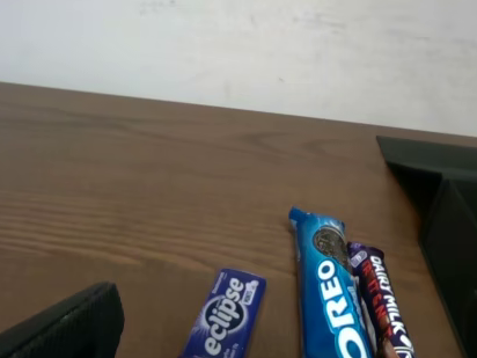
**Were the photo reflected across its horizontal midline, where would the blue packet at column 338, row 356 end up, right or left?
1: left
2: right**
2

**Which side edge, left or right, would the blue packet at column 338, row 356 leave the frame through if it took the longest horizontal path out?
1: right
2: left**
2

